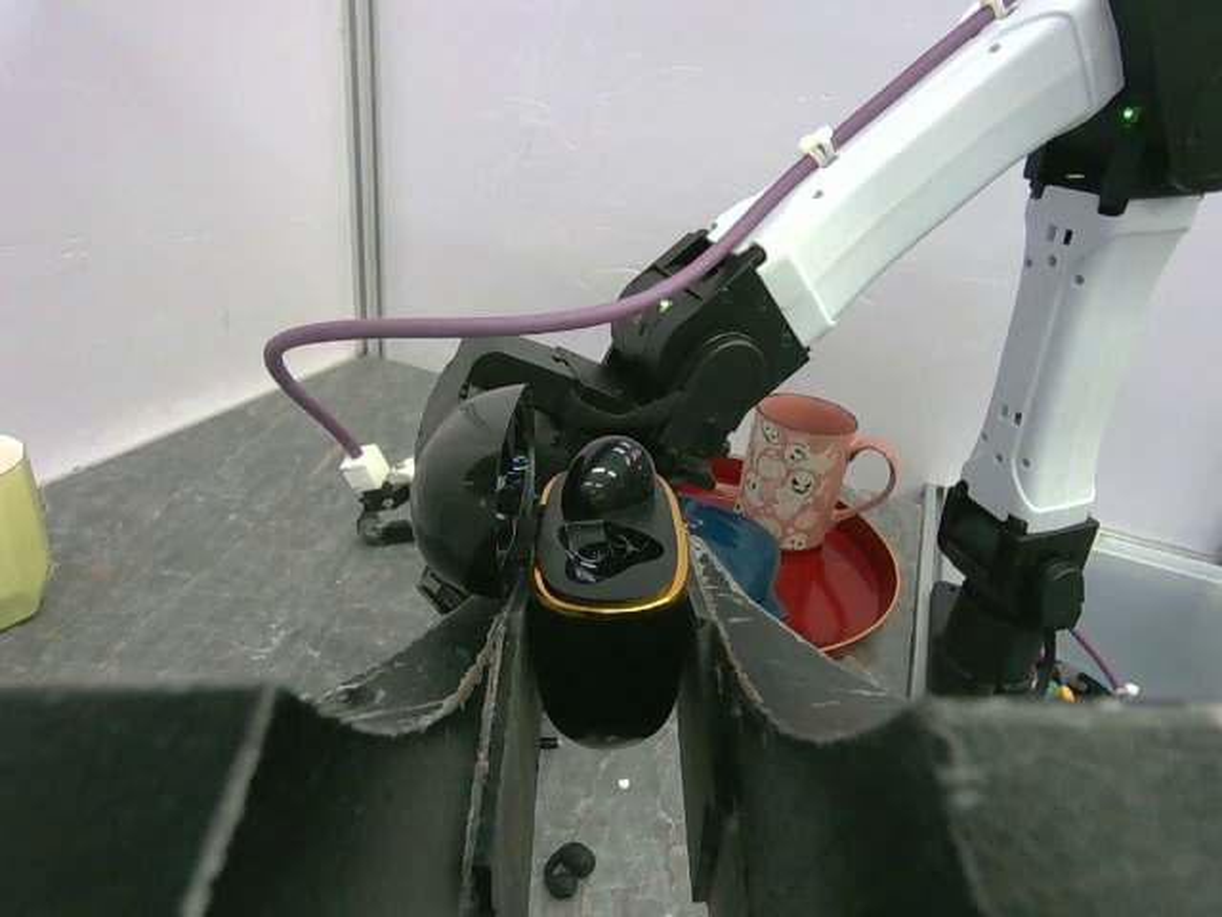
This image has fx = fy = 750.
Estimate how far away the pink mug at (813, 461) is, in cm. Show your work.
Physical size ~ 12.1 cm
Opposite edges: (762, 524), (852, 415)
Size in pixels = sqrt((852 - 762)**2 + (524 - 415)**2) = 141 px
Distance = focal length * physical size / size in pixels = 750 * 12.1 / 141 = 64.4 cm
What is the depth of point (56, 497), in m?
0.611
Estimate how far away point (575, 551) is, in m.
0.125
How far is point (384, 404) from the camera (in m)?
0.848
